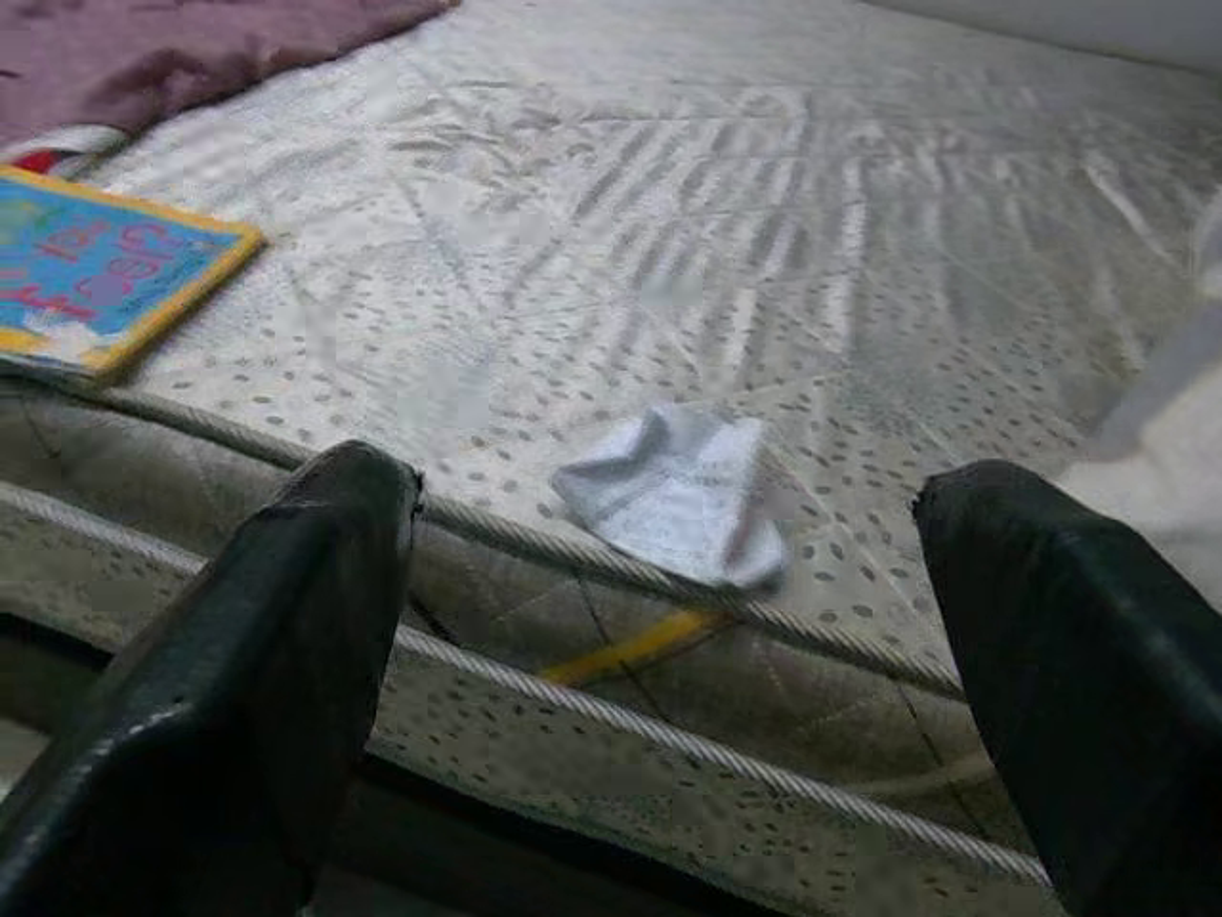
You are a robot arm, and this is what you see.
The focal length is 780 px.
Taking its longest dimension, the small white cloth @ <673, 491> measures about 119 millimetres.
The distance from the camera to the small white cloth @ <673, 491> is 358 millimetres.
